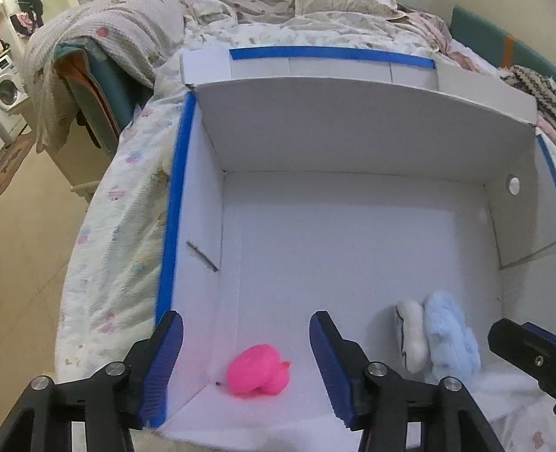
is there a floral bedspread here
(Y/N)
Y.
Give a pixel on a pink rubber duck, and its distance along the optical axis in inches. Write 'None' for anything that's not in the picture.
(259, 370), 7 in
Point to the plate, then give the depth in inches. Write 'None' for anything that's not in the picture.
None
Compute the depth of the light blue fluffy scrunchie in camera coordinates. No need to be exact. Write 'None' for anything that's not in the picture.
7 in.
From the camera, how far is the white cardboard box at (337, 252)? No need to be exact. Write 'None' for anything that's not in the picture.
10 in.
